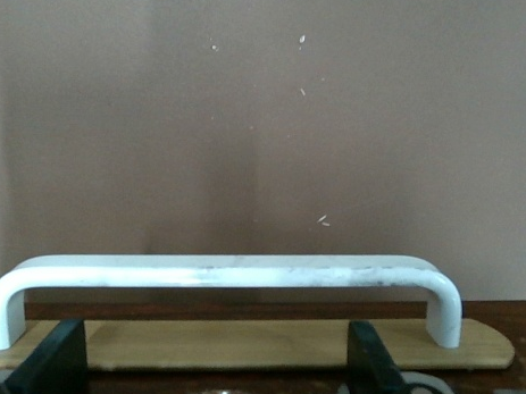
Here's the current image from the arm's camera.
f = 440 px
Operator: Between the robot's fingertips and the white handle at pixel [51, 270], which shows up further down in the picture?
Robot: The robot's fingertips.
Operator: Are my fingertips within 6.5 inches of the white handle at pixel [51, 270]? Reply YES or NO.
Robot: YES.
